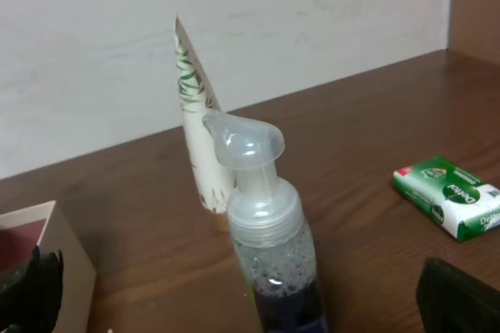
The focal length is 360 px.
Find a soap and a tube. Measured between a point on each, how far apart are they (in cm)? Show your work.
Soap: pixel (456, 196), depth ≈ 30.7 cm
Tube: pixel (197, 130), depth ≈ 31.8 cm
Gap in the image plane ≈ 22.9 cm
Depth gap = 31.8 - 30.7 = 1.1 cm
Straight-line distance = sqrt(gap in the image plane^2 + depth gap^2) = sqrt(22.9^2 + 1.1^2) = 22.9 cm
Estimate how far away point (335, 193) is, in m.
0.39
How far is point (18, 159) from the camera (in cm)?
58.6
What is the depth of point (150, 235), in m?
0.39
